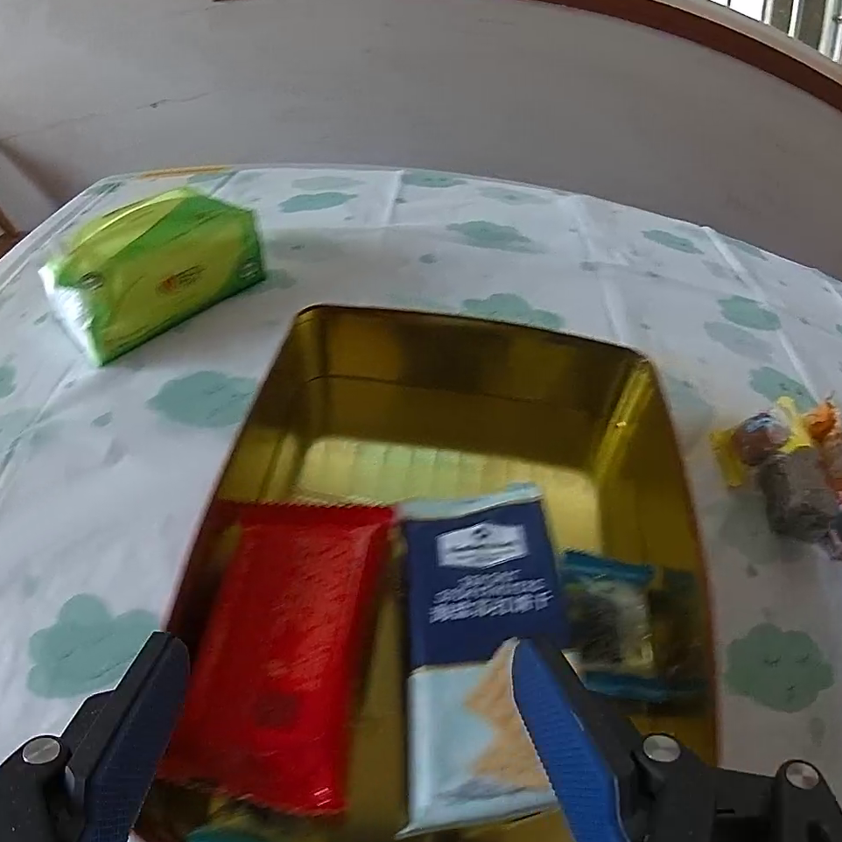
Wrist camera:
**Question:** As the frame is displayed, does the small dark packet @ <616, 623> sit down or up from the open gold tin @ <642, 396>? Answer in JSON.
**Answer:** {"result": "down"}

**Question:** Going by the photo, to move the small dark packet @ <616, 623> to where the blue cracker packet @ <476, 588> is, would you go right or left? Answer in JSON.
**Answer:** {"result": "left"}

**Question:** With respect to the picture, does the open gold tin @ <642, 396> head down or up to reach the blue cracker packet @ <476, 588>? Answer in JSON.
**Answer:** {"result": "down"}

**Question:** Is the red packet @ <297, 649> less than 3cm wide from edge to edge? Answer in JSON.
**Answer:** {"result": false}

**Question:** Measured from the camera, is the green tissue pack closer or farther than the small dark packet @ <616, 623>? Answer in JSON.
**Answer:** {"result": "farther"}

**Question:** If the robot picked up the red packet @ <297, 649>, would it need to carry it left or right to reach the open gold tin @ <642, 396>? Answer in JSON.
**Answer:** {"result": "right"}

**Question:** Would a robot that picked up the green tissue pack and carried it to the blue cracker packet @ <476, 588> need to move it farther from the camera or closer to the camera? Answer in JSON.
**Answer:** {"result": "closer"}

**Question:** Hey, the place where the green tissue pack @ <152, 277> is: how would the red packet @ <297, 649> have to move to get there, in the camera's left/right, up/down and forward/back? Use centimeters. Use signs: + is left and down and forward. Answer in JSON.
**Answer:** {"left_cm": 10.3, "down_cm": -18.1, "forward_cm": 12.8}

